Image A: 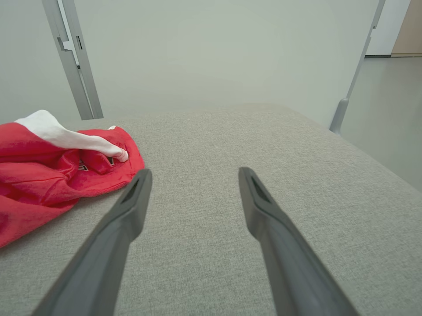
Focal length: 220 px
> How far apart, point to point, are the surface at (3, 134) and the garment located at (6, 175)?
~46 mm
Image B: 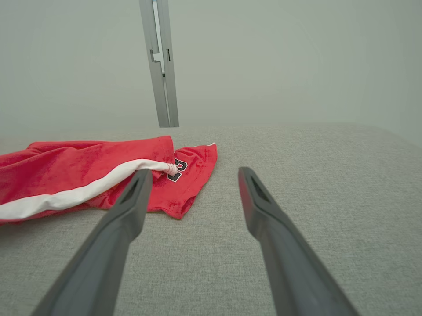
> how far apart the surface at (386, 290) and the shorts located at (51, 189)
~340 mm
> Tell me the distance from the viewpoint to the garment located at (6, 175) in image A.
~187 mm
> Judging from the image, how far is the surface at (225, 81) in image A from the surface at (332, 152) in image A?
~514 mm
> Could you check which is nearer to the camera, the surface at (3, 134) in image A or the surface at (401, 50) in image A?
the surface at (3, 134) in image A
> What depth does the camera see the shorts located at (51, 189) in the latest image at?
~230 mm
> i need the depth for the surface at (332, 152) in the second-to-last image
~352 mm
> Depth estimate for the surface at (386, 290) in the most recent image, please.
~188 mm
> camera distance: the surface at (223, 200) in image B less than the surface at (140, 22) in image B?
yes
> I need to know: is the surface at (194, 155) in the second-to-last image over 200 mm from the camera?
yes
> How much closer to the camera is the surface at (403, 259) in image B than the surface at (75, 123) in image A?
194 mm
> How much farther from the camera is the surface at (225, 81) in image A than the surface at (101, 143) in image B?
482 mm
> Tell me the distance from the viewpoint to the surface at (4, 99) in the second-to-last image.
~596 mm
